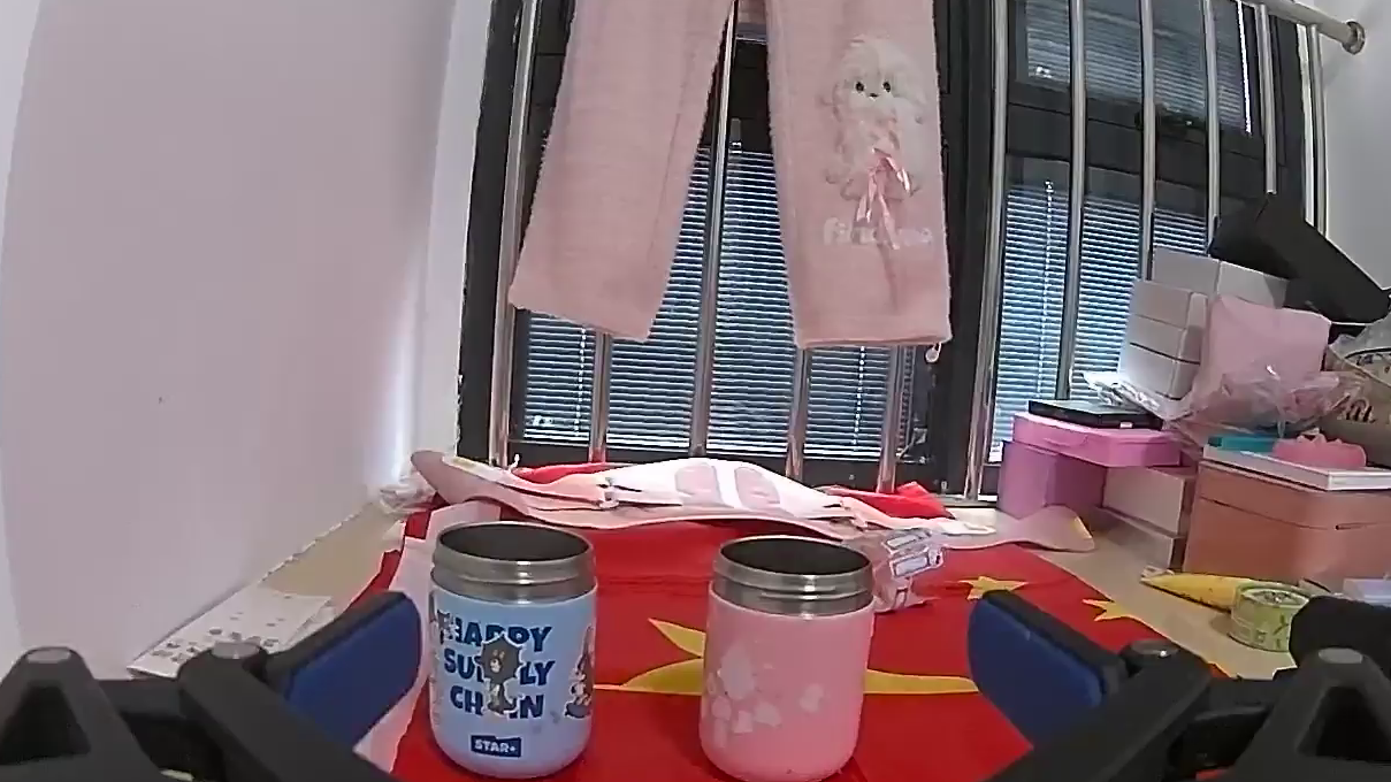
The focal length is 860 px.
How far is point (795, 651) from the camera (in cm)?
38.3
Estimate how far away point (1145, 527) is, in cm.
92.5
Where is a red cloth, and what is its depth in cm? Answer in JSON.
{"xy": [919, 723], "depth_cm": 47.1}
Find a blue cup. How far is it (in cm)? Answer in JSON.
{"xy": [514, 649], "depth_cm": 37.3}
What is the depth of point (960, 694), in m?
0.518
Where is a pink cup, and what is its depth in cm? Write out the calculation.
Position in the image: (786, 660)
Opposite edges: (701, 653), (866, 671)
Apparent size = sqrt((866 - 701)**2 + (671 - 653)**2) = 166 px
Actual size ~ 8.1 cm
Depth = focal length * actual size / apparent size = 860 * 8.1 / 166 = 42.0 cm
